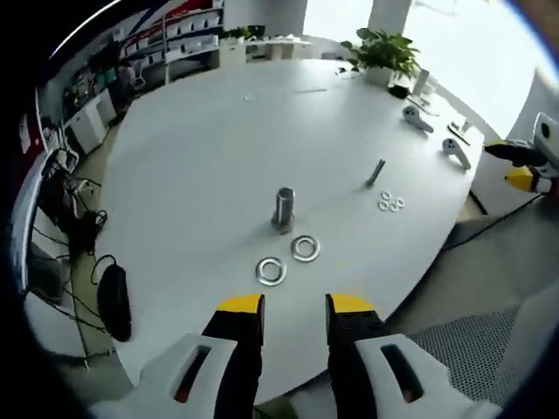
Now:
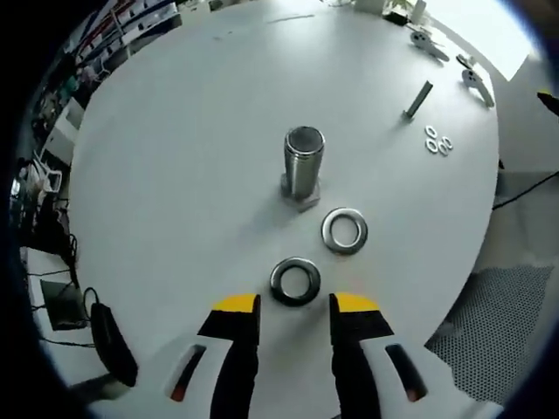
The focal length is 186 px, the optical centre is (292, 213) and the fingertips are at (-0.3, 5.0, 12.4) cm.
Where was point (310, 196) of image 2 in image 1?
[287, 225]
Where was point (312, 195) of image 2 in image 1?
[288, 225]
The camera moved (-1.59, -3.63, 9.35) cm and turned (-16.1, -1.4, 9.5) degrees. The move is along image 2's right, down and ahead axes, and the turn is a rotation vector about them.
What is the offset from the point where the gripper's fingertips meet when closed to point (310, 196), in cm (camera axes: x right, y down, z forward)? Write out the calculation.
In image 1: (287, 225)
Lens distortion: small
With the camera's turn undone = (287, 225) rotated by (16.1, 1.4, -9.5) degrees = (289, 173)
Parallax in y = 173 - 196 = -23 px
Pixels from centre = 173 - 213 = -40 px
Depth = (focal length * move down - pixels from centre * move ahead) / parallax = (186 * (-3.63) - (-40) * 9.35) / (-23) = (-675.18 - (-374)) / (-23) = -301.18 / (-23) = 13.1 cm
Right of the camera = (x - centre x) * depth / focal length = (310 - 292) * 13.1 / 186 = 1.3 cm
Down from the camera = (y - centre y) * depth / focal length = (196 - 213) * 13.1 / 186 = -1.2 cm
From the fingertips = (right, down, depth) - fingertips = (1.3, -1.2, 13.1) - (-0.3, 5.0, 12.4) = (1.6, -6.2, 0.7) cm
Would the fingertips close on that exact spot? no
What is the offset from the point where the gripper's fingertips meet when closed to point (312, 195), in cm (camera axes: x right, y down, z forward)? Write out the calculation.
In image 1: (288, 225)
Lens distortion: small
With the camera's turn undone = (288, 225) rotated by (16.1, 1.4, -9.5) degrees = (290, 172)
Parallax in y = 172 - 195 = -23 px
Pixels from centre = 172 - 213 = -41 px
Depth = (focal length * move down - pixels from centre * move ahead) / parallax = (186 * (-3.63) - (-41) * 9.35) / (-23) = (-675.18 - (-383.35)) / (-23) = -291.83 / (-23) = 12.7 cm
Right of the camera = (x - centre x) * depth / focal length = (312 - 292) * 12.7 / 186 = 1.4 cm
Down from the camera = (y - centre y) * depth / focal length = (195 - 213) * 12.7 / 186 = -1.2 cm
From the fingertips = (right, down, depth) - fingertips = (1.4, -1.2, 12.7) - (-0.3, 5.0, 12.4) = (1.7, -6.2, 0.3) cm
Would the fingertips close on that exact spot? no
